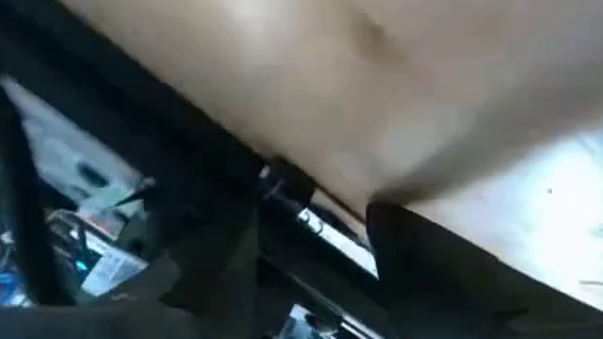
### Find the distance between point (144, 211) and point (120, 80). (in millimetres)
Straight line: 32 mm.

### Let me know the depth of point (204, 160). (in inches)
Somewhere near 4.2 in.

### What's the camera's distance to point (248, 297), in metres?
It's 0.075 m away.

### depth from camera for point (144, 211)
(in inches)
4.4 in, roughly.

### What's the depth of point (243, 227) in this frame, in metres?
Point (243, 227) sits about 0.088 m away.

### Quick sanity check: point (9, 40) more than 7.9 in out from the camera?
Nope.

